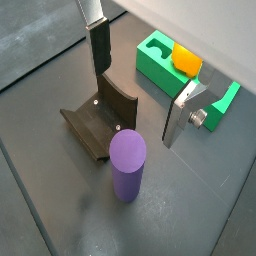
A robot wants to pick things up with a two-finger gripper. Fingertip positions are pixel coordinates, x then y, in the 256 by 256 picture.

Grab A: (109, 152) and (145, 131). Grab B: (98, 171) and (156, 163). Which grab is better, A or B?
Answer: B

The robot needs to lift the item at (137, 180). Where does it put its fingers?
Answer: [[103, 161], [151, 164]]

